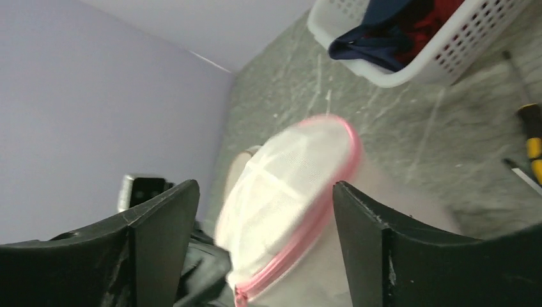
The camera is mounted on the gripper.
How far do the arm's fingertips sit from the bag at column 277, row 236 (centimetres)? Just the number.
5.0
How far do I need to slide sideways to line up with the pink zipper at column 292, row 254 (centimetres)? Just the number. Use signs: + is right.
1.6
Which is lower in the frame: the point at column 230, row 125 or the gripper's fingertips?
the gripper's fingertips
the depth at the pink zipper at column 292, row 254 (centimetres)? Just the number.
17.1
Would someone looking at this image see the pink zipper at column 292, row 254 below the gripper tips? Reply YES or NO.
YES
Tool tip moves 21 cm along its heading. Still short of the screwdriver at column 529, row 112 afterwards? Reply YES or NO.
NO
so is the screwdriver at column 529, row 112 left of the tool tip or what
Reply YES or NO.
NO
